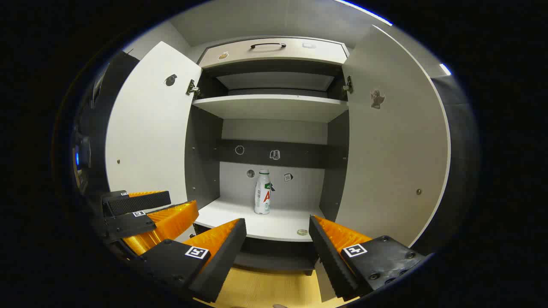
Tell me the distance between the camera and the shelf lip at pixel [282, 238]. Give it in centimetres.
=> 34.8
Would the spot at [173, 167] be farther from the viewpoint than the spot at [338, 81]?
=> no
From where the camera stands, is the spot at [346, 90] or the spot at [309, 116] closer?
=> spot at [346, 90]
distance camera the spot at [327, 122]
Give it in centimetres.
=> 56.6
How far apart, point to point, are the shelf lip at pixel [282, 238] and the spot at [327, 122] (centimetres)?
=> 54.8
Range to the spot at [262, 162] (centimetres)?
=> 60.9
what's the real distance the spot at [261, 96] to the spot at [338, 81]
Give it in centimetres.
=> 27.7
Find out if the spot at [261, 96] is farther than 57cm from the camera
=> no
